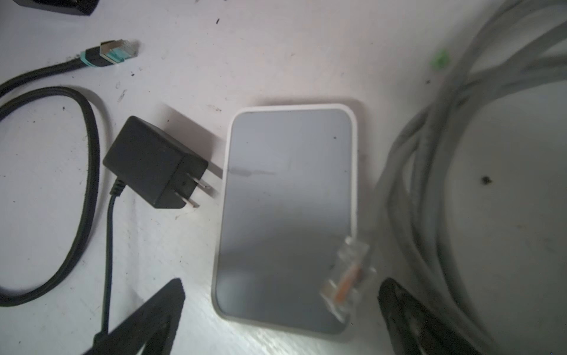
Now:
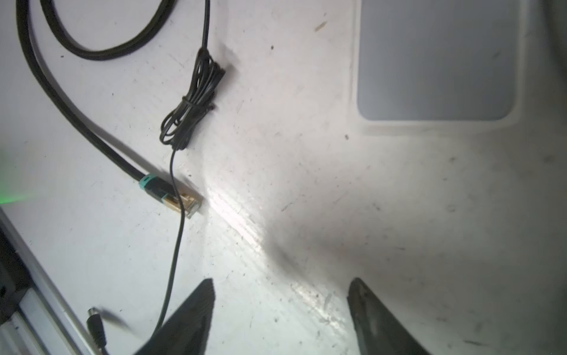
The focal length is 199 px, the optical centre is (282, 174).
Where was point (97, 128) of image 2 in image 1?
out of view
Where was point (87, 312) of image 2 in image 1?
out of view
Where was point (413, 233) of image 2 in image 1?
out of view
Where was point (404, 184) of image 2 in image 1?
out of view
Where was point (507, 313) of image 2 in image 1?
out of view
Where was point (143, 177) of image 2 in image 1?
out of view
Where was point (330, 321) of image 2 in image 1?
out of view
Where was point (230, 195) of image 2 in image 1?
out of view
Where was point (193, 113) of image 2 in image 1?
out of view
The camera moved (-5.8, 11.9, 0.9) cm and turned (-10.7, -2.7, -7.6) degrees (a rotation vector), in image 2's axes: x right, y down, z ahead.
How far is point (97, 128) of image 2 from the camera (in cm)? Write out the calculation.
Same point in image 1: out of view, so can't triangulate
Depth ≈ 16.6 cm
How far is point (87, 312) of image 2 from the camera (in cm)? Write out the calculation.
Same point in image 1: out of view, so can't triangulate
Depth ≈ 16.8 cm
